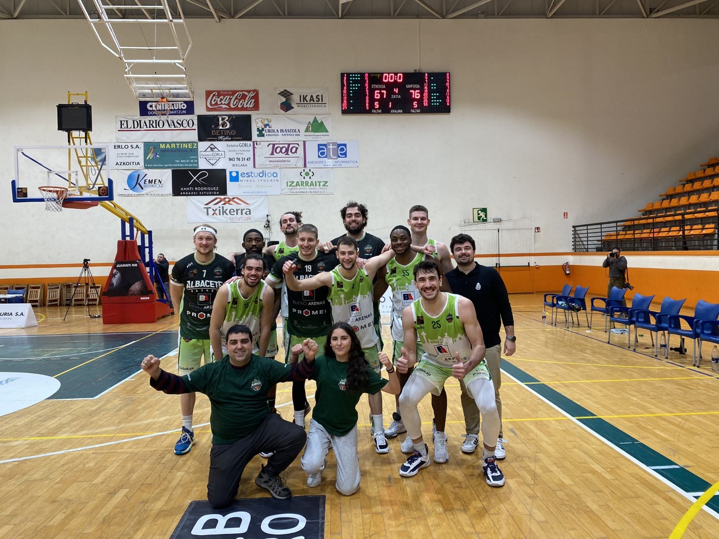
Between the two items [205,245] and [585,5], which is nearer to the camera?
[205,245]

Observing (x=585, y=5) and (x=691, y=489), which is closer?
(x=691, y=489)

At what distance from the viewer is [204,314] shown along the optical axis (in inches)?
181

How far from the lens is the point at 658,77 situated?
1806 cm

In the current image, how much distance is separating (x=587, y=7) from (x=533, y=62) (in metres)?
2.98

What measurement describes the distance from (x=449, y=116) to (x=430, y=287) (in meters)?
15.4

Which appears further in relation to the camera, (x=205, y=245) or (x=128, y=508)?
(x=205, y=245)

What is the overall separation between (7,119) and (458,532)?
20421 mm

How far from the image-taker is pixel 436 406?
4.19 meters

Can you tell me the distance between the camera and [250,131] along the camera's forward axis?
17.3 meters

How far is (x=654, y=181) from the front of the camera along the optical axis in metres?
18.2

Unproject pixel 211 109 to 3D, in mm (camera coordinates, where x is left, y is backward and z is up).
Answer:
(5293, -17297, 5715)

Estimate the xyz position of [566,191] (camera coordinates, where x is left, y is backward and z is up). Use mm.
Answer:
(-7750, -18109, 2934)

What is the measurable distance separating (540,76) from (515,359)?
13.7 metres

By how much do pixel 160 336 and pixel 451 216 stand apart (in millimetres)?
11080

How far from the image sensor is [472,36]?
17750mm

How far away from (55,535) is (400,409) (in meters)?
2.47

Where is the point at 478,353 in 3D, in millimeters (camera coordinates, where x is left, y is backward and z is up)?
(-917, -3734, -653)

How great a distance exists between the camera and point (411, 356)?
12.9ft

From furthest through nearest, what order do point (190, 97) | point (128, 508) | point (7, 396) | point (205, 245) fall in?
point (190, 97), point (7, 396), point (205, 245), point (128, 508)

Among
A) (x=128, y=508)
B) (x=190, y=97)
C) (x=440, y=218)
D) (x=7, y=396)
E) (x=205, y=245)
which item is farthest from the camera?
(x=440, y=218)

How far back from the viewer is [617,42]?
18000mm

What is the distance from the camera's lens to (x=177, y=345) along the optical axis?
9.95m
